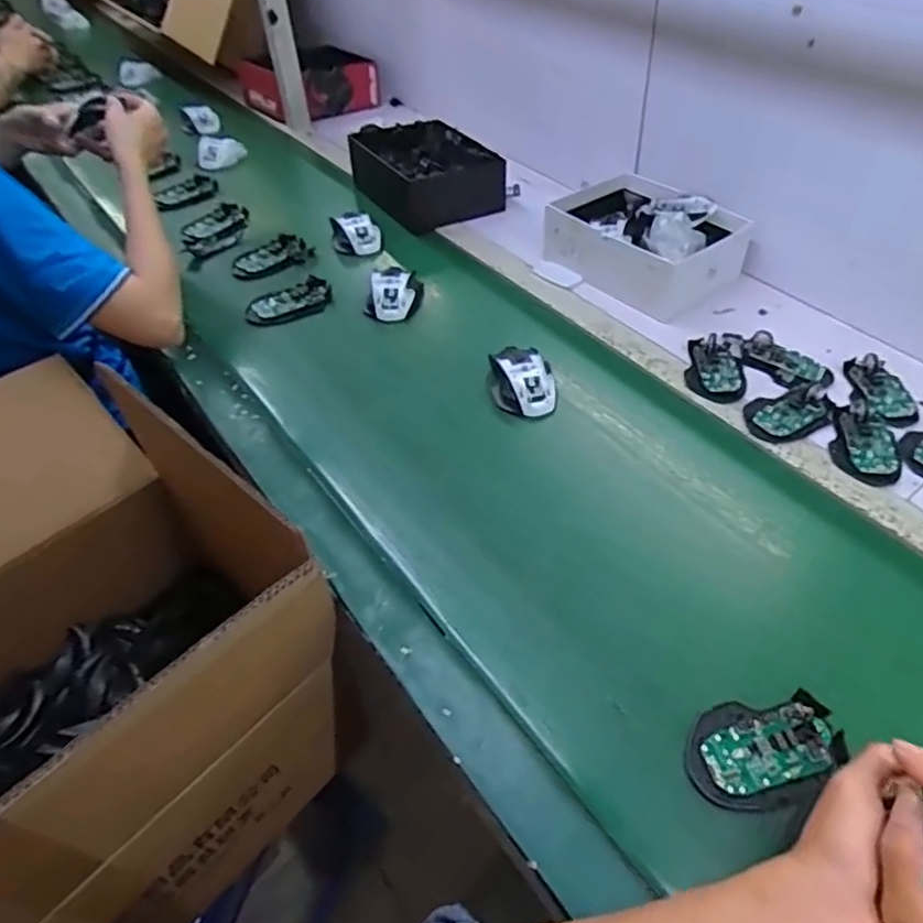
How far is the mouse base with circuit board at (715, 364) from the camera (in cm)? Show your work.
Opposite edges: (715, 333), (715, 402)
Physical size ~ 8.6 cm
Apparent size = 402 - 333 = 69 px
Focal length ~ 650 px
Depth = focal length * physical size / apparent size = 650 * 8.6 / 69 = 81.0 cm
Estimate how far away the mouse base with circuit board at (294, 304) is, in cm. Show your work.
Opposite edges: (247, 321), (330, 286)
Physical size ~ 12.4 cm
Apparent size = sqrt((330 - 247)**2 + (321 - 286)**2) = 90 px
Depth = focal length * physical size / apparent size = 650 * 12.4 / 90 = 89.6 cm
